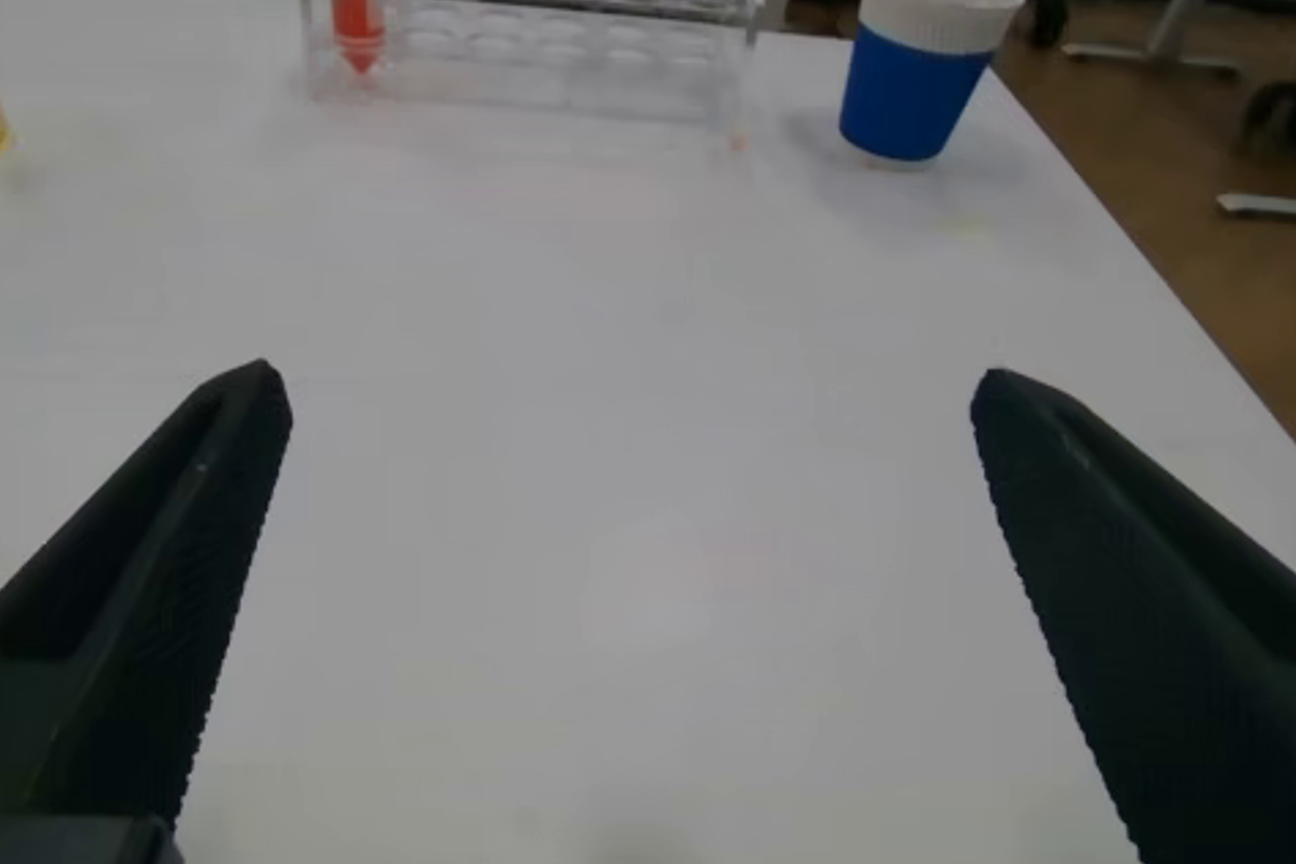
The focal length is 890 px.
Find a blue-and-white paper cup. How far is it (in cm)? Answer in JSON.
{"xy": [928, 39], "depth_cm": 43.1}
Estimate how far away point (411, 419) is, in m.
0.323
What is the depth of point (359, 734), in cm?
23.7
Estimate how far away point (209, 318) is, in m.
0.353
